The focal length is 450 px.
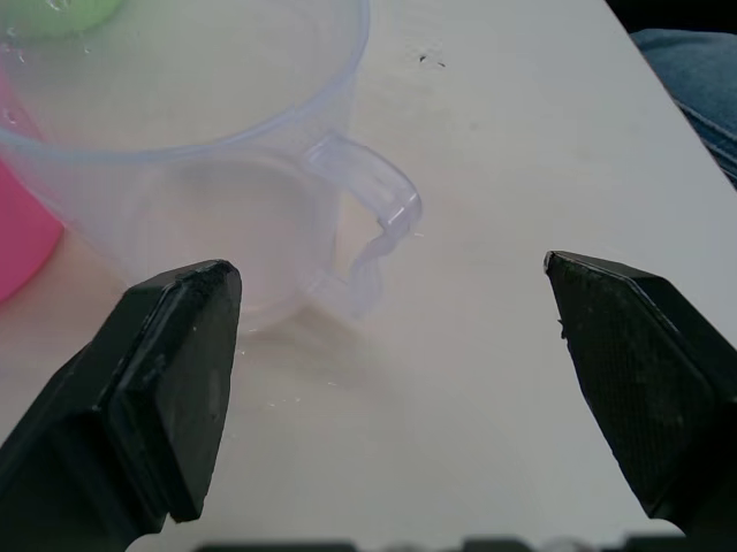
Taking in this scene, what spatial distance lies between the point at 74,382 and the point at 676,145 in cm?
27.6

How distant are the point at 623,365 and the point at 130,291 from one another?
8.0 cm

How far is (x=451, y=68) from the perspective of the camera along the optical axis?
0.756ft

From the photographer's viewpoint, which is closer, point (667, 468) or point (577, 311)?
point (667, 468)

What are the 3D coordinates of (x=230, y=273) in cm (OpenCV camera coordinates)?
(-2.8, 0.0, 9.3)

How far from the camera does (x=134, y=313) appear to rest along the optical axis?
2.60 inches

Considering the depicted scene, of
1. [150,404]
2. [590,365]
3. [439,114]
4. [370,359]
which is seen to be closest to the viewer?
[150,404]

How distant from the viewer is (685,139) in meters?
0.235

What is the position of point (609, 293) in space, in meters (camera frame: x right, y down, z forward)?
(0.040, 0.004, 0.075)

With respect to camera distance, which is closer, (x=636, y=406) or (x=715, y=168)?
(x=636, y=406)

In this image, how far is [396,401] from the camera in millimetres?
144

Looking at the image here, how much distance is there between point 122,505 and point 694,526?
7.8 cm

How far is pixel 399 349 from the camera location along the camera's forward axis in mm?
152

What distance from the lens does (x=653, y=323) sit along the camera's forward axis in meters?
0.066

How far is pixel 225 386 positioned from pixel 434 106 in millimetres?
176

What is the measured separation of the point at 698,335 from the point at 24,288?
0.602ft

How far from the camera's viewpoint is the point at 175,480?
0.064m

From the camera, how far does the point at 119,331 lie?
6.3cm

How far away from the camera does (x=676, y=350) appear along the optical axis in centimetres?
6.2

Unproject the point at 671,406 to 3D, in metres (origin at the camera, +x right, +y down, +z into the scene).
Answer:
(0.042, 0.019, 0.062)

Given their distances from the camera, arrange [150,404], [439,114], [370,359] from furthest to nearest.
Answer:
[439,114] → [370,359] → [150,404]

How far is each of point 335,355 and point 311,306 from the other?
0.019 meters
